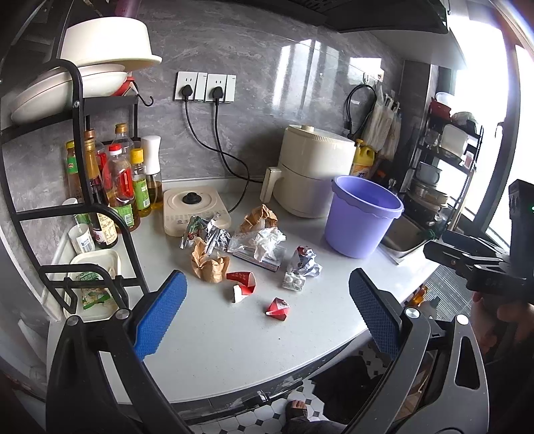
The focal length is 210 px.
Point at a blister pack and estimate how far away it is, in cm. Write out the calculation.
Position in the image: (294, 280)
Edge pixels: (283, 278), (303, 286)
Apparent size = √((303 - 283)² + (286 - 278)²) = 22 px
Physical size ≈ 4.3 cm
Depth = focal length · physical size / apparent size = 210 · 4.3 / 22 = 41.0 cm
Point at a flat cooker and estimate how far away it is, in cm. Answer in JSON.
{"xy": [195, 209], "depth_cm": 53.0}
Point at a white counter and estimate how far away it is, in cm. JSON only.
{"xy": [227, 344], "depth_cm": 26.8}
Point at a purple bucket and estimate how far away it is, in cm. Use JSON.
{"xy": [362, 220], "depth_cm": 42.2}
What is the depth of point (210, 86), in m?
0.492
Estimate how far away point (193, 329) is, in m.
0.278
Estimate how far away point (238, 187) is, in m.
0.708
